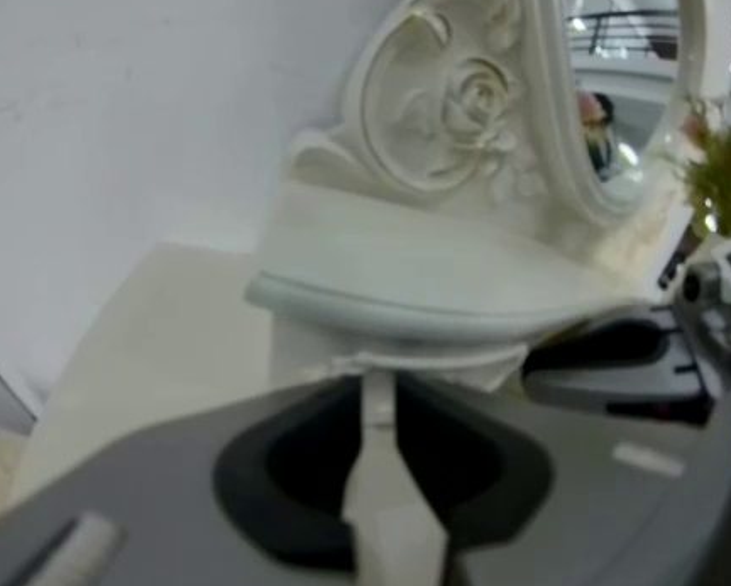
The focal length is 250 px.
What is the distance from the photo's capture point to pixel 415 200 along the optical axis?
0.197m

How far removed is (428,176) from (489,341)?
14.0cm

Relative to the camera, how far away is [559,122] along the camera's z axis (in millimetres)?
162

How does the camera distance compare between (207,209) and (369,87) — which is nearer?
(369,87)

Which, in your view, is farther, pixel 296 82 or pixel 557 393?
pixel 296 82

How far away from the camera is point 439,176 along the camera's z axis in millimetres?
188

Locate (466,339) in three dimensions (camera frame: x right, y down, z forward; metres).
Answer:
(0.042, 0.020, 0.103)

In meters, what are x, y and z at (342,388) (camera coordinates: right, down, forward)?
(-0.009, 0.037, 0.097)

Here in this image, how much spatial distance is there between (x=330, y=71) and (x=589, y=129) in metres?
0.440

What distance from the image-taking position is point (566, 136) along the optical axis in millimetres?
171

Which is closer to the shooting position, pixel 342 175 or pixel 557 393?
pixel 557 393

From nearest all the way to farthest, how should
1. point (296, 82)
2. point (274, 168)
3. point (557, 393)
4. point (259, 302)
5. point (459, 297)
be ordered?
point (259, 302)
point (459, 297)
point (557, 393)
point (296, 82)
point (274, 168)

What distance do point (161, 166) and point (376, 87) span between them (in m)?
0.185

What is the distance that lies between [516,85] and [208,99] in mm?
250

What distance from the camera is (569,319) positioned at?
0.433ft

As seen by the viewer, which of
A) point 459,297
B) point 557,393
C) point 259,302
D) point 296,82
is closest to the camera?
point 259,302

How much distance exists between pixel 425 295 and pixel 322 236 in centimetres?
5.7

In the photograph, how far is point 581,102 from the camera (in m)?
0.258

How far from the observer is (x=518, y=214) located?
234 mm

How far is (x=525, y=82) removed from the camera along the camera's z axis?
0.146 metres

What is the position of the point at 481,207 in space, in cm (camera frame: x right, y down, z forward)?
(11.0, -7.9, 21.8)

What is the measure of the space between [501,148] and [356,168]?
0.131 metres

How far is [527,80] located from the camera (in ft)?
0.472
